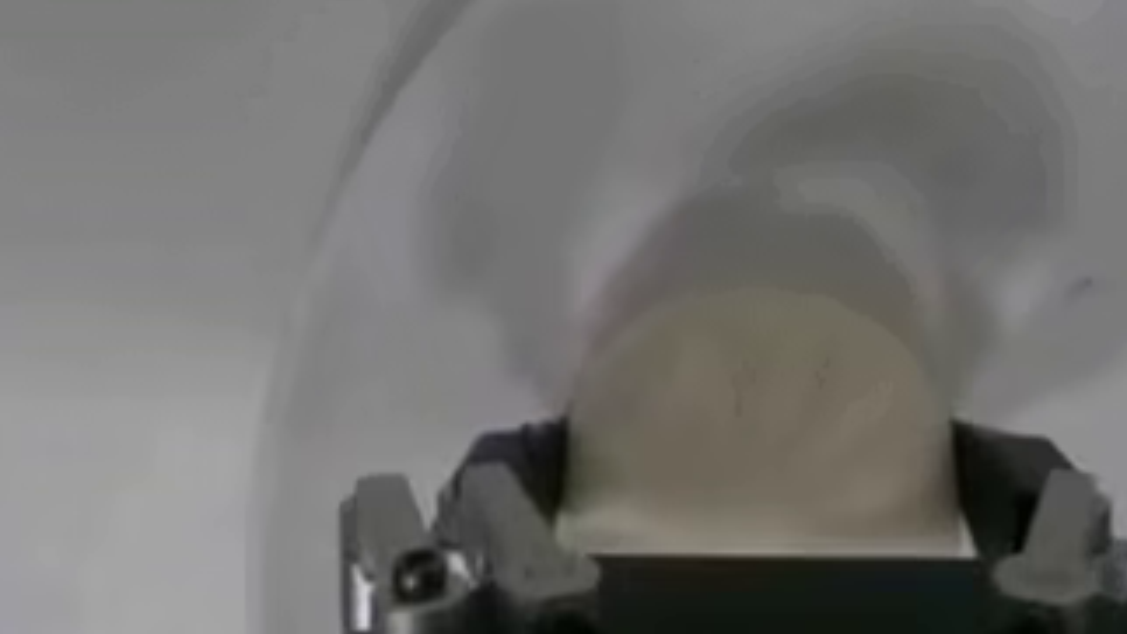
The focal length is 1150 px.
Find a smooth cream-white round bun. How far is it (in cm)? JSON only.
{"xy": [757, 418], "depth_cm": 21.8}
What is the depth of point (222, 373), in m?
0.240
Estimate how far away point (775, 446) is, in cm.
21.5
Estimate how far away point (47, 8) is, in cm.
23.8
